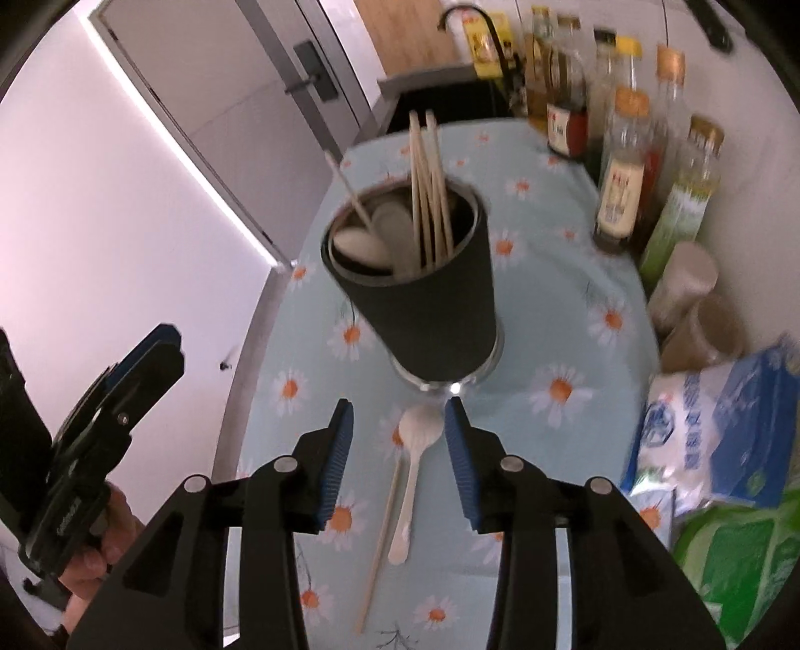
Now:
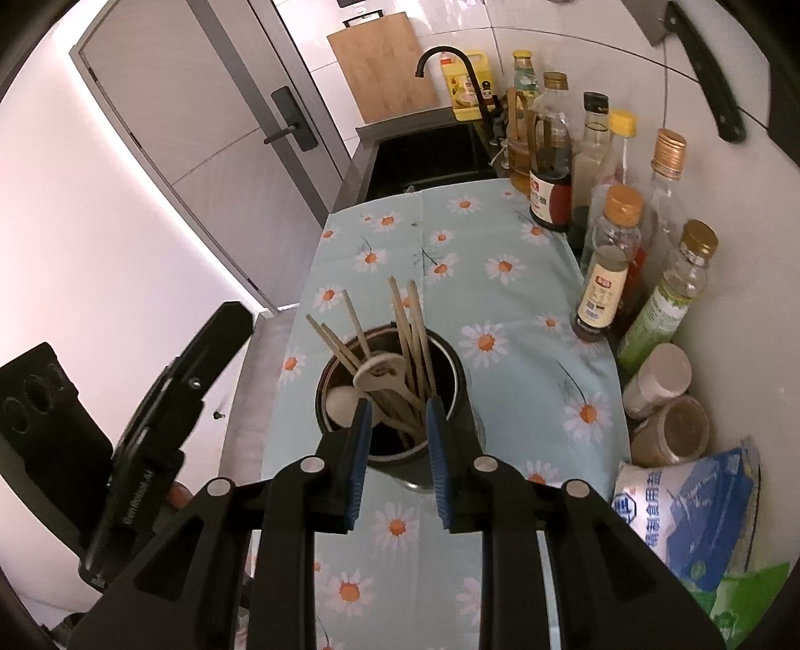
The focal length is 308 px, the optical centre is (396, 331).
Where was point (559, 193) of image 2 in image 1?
[575, 123]
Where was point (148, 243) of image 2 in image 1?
[162, 193]
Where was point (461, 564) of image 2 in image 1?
hidden
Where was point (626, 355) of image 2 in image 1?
[649, 263]
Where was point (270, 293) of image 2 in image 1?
[284, 246]
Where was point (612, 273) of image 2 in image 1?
[628, 170]
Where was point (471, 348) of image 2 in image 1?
hidden
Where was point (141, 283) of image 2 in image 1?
[154, 231]
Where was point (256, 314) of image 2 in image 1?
[269, 268]
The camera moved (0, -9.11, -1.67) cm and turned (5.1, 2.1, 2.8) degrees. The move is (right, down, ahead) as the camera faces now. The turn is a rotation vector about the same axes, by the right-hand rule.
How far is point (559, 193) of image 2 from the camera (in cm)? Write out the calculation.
In image 1: (575, 123)
Lens distortion: too large to triangulate
Estimated depth ≈ 37.8 cm
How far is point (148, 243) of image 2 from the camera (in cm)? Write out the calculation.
In image 1: (162, 193)
Lens distortion: too large to triangulate
Estimated depth ≈ 106.6 cm
